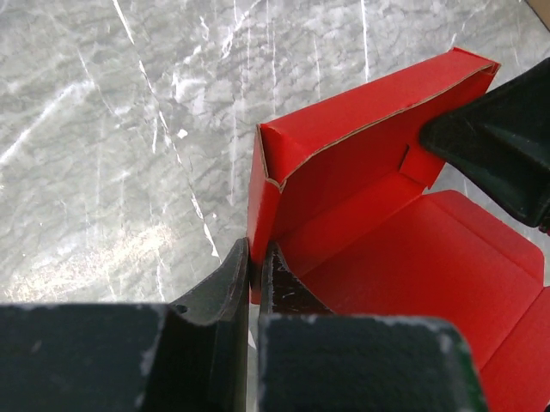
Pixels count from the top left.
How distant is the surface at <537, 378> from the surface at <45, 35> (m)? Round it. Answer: 0.34
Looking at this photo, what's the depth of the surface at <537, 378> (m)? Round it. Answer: 0.15
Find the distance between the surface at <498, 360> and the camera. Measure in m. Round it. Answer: 0.15
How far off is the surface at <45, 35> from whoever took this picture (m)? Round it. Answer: 0.23
